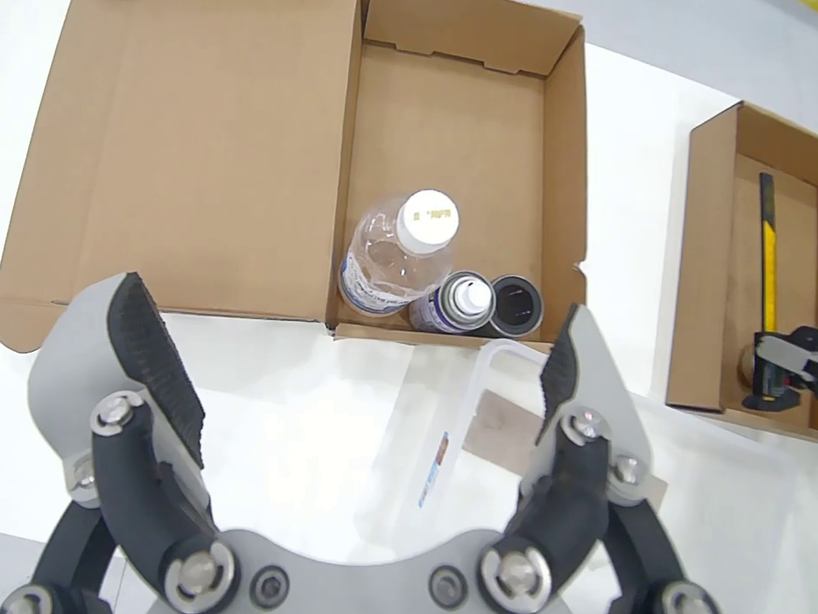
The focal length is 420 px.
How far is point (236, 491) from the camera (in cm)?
35.2
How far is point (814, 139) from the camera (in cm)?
43.0
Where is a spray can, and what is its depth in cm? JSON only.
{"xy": [456, 303], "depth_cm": 29.5}
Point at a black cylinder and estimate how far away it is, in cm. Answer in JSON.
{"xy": [516, 308], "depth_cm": 34.1}
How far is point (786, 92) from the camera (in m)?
1.612
